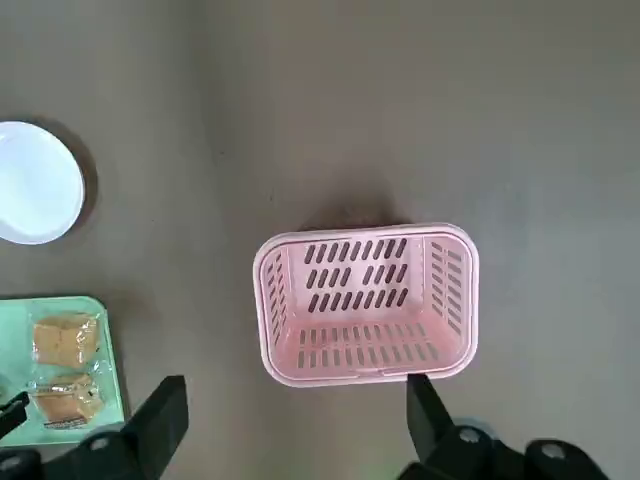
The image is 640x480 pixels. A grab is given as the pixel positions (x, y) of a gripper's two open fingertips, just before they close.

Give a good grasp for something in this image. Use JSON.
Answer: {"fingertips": [[353, 251], [354, 208]]}

